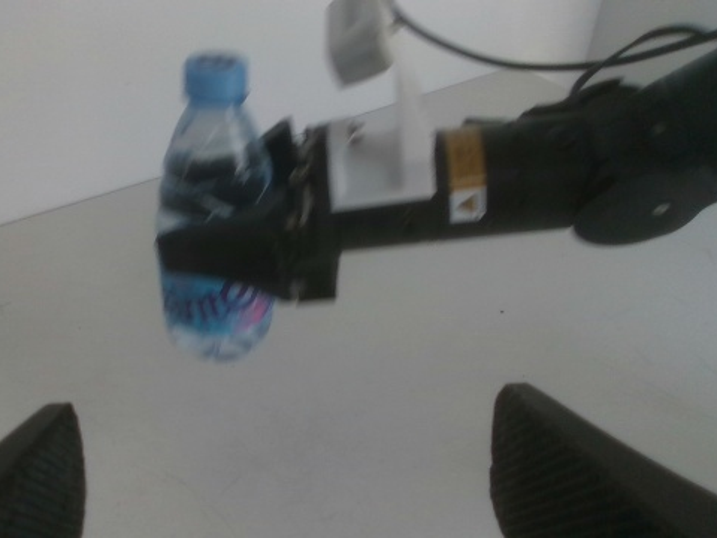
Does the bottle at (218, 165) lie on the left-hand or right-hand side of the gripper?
left
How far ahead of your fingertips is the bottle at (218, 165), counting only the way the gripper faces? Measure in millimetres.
approx. 223 millimetres
